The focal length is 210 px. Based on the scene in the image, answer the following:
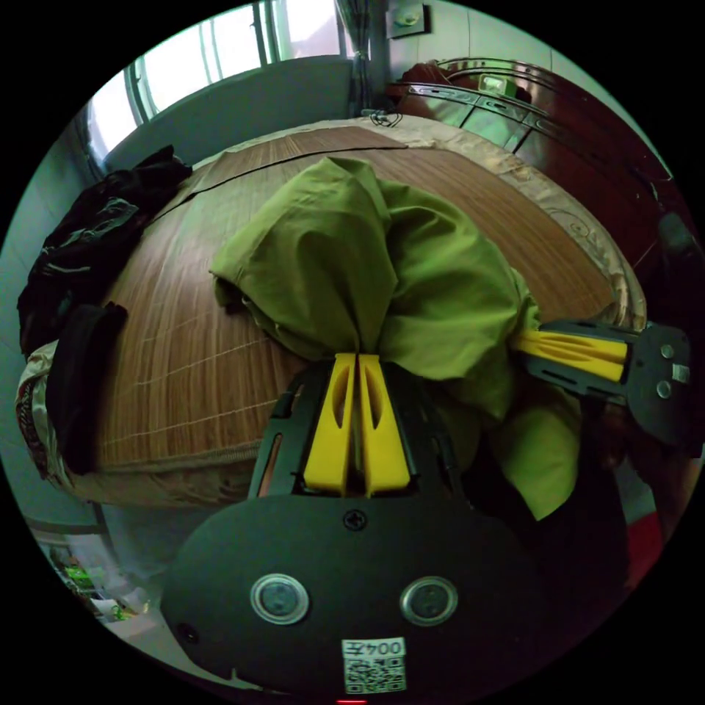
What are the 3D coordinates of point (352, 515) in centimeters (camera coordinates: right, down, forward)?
(-0.1, 4.4, 4.8)

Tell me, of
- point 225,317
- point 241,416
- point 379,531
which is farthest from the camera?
point 225,317

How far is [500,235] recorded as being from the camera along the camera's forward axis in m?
0.326

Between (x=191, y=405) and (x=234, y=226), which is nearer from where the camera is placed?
(x=191, y=405)

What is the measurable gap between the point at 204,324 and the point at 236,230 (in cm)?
26.1

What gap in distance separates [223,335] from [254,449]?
0.557ft

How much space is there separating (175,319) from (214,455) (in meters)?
0.258

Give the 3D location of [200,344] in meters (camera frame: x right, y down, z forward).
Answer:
(-0.238, -0.023, 0.264)

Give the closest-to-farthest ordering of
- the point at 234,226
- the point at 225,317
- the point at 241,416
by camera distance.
the point at 241,416 < the point at 225,317 < the point at 234,226

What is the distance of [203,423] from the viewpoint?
21.8 centimetres

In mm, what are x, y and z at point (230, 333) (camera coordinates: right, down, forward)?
(-184, -37, 268)

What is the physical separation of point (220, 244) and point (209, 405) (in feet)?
1.179

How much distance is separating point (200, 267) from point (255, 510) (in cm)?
47.2

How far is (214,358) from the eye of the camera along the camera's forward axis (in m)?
0.254

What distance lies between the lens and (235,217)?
0.395m

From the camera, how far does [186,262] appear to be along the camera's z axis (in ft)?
1.132

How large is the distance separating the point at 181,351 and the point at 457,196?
68.9 cm

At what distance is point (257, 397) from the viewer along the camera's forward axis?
0.231 m

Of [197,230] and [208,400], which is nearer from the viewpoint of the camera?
[208,400]

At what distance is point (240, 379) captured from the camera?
0.790ft

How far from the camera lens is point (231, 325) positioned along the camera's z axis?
273 millimetres

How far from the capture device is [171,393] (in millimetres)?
234

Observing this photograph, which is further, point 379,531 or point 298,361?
point 298,361
